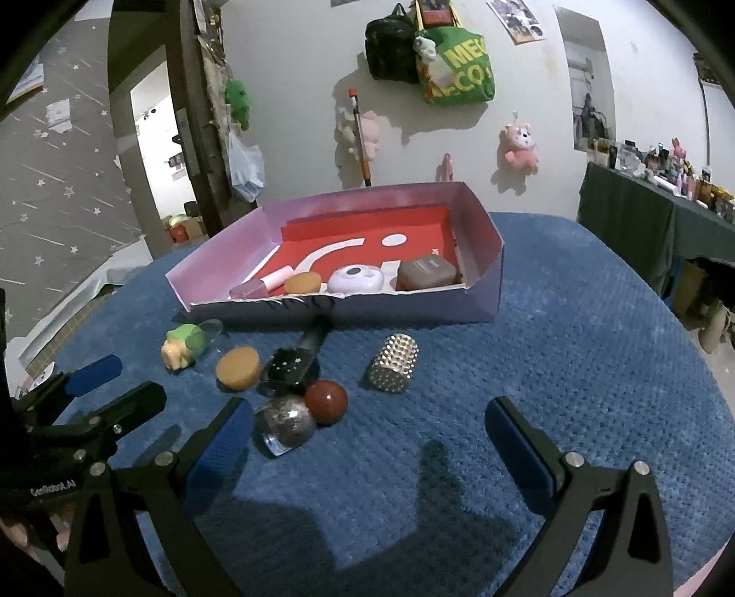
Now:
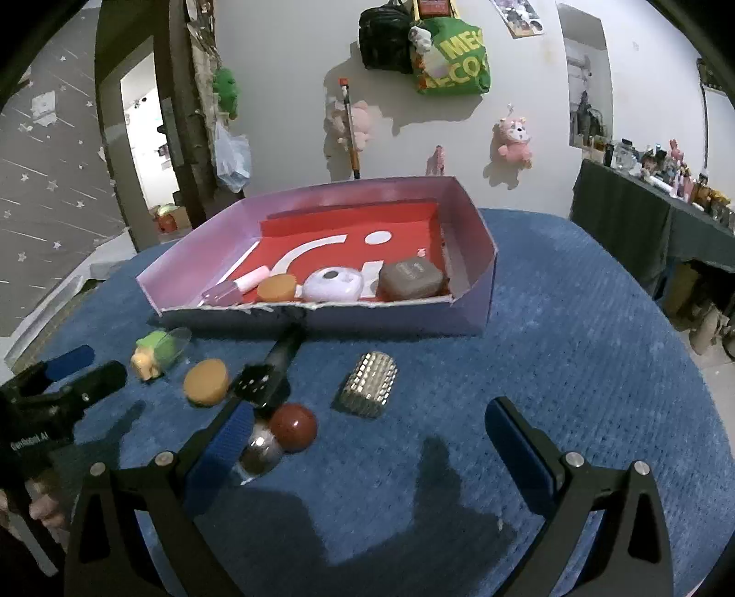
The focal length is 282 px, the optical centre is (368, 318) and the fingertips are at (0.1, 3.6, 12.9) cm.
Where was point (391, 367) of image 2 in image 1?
[413, 347]
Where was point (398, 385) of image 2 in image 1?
[420, 364]
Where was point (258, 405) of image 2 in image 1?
[291, 383]
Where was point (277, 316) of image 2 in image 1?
[306, 306]
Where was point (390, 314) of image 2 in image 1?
[411, 301]
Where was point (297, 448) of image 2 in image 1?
[329, 421]
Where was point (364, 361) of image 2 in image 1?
[389, 341]
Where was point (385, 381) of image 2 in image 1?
[408, 357]
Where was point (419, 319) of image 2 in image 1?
[437, 305]
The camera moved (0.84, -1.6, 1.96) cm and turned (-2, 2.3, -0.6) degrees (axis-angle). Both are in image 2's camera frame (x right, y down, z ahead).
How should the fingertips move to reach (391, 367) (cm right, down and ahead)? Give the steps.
Same point in image 1: (413, 347)
Lens distortion: small
Corrected for the turn = (413, 347) rotated by (2, -2.3, 0.6) degrees = (401, 337)
Parallax in y = 337 - 367 = -30 px
Pixels from centre = 337 - 318 = 19 px
Depth = (focal length * move down - pixels from centre * move ahead) / parallax = (282 * (-1.6) - 19 * 1.96) / (-30) = (-451.2 - 37.24) / (-30) = -488.44 / (-30) = 16.3 cm
Right of the camera = (x - centre x) * depth / focal length = (391 - 368) * 16.3 / 282 = 1.3 cm
Down from the camera = (y - centre y) * depth / focal length = (367 - 318) * 16.3 / 282 = 2.8 cm
From the fingertips = (right, down, depth) - fingertips = (1.3, 2.8, 16.3) - (0.1, 3.6, 12.9) = (1.2, -0.8, 3.4) cm
Between the fingers? no
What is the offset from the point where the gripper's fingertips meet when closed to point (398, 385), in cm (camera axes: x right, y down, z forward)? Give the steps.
Same point in image 1: (420, 364)
Lens distortion: small
Corrected for the turn = (420, 364) rotated by (2, -2.3, 0.6) degrees = (408, 354)
Parallax in y = 354 - 385 = -31 px
Pixels from centre = 354 - 318 = 36 px
Depth = (focal length * move down - pixels from centre * move ahead) / parallax = (282 * (-1.6) - 36 * 1.96) / (-31) = (-451.2 - 70.56) / (-31) = -521.76 / (-31) = 16.8 cm
Right of the camera = (x - centre x) * depth / focal length = (398 - 368) * 16.8 / 282 = 1.8 cm
Down from the camera = (y - centre y) * depth / focal length = (385 - 318) * 16.8 / 282 = 4.0 cm
From the fingertips = (right, down, depth) - fingertips = (1.8, 4.0, 16.8) - (0.1, 3.6, 12.9) = (1.7, 0.4, 3.9) cm
Between the fingers? no
